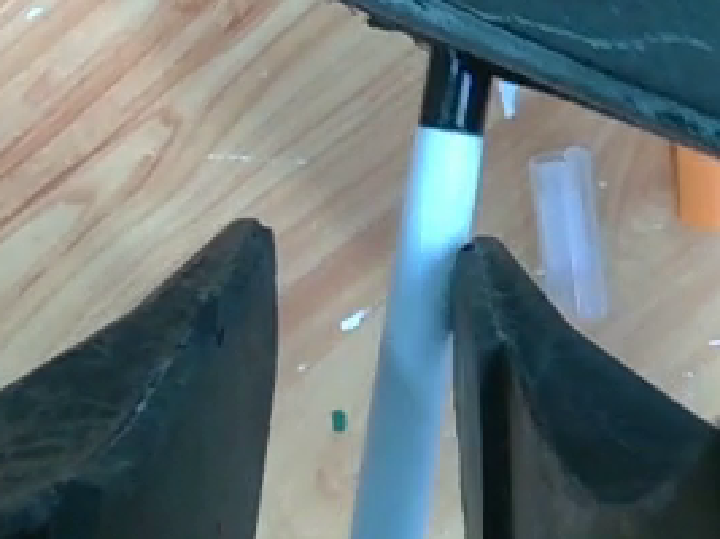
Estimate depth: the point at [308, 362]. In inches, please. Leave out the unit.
10.6
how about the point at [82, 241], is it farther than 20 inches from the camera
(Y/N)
N.
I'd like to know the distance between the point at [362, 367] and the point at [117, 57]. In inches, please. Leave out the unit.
3.6
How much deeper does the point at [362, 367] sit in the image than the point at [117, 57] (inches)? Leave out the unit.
1.5
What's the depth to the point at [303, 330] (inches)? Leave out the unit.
10.5
